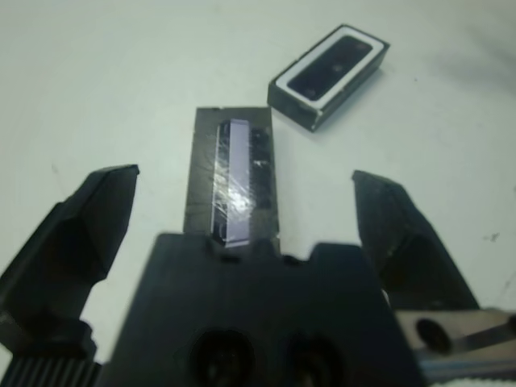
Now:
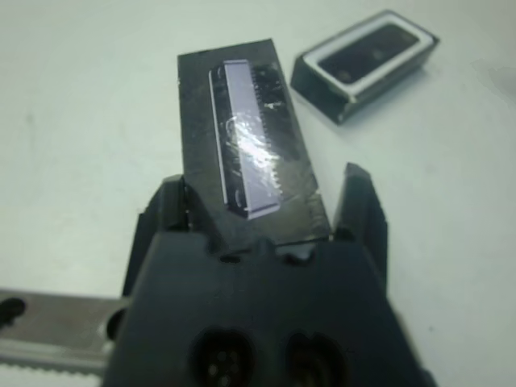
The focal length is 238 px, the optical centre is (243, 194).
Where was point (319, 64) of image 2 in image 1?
[289, 85]
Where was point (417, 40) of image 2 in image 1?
[370, 48]
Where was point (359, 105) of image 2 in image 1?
[326, 115]
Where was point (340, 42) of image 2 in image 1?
[304, 61]
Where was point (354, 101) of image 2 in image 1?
[321, 113]
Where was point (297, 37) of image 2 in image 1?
[267, 57]
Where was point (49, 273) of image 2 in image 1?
[102, 290]
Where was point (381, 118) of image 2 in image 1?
[347, 121]
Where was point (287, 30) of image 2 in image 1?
[258, 52]
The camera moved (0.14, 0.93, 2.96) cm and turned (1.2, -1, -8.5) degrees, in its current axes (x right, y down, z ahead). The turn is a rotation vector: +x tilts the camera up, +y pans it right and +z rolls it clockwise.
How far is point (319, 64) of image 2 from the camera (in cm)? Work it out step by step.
Match in image 1: (289, 85)
Lens distortion: small
Corrected for the turn = (289, 85) rotated by (-1.2, 1, 8.5) degrees = (308, 99)
Shift in y = 99 - 64 = 35 px
Pixels from centre = 99 - 194 = -95 px
Depth = (focal length * move down - pixels from centre * move ahead) / shift = (238 * 0.93 - (-95) * 2.96) / 35 = (221.34 - (-281.2)) / 35 = 502.54 / 35 = 14.4 cm
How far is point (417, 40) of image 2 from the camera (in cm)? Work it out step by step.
Match in image 1: (370, 48)
Lens distortion: small
Corrected for the turn = (370, 48) rotated by (-1.2, 1, 8.5) degrees = (394, 74)
Shift in y = 74 - 40 = 34 px
Pixels from centre = 74 - 194 = -120 px
Depth = (focal length * move down - pixels from centre * move ahead) / shift = (238 * 0.93 - (-120) * 2.96) / 34 = (221.34 - (-355.2)) / 34 = 576.54 / 34 = 17.0 cm
